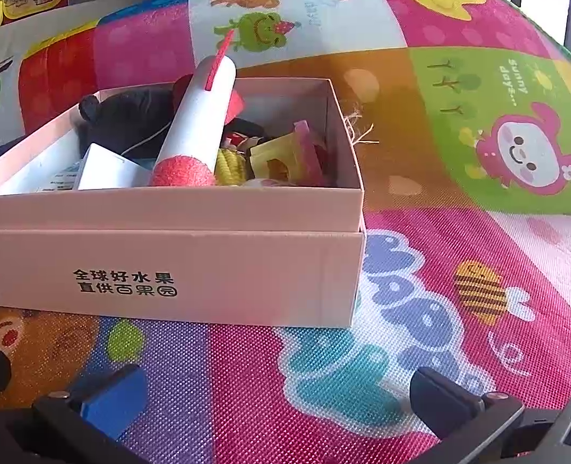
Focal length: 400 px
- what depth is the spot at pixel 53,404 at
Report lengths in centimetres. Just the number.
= 7.4
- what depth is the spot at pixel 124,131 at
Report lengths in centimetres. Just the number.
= 27.9
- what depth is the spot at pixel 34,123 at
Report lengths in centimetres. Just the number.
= 37.2
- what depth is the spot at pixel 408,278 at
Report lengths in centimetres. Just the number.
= 21.1
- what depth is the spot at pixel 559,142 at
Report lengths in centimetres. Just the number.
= 31.4
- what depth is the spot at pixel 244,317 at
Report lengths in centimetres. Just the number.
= 16.9
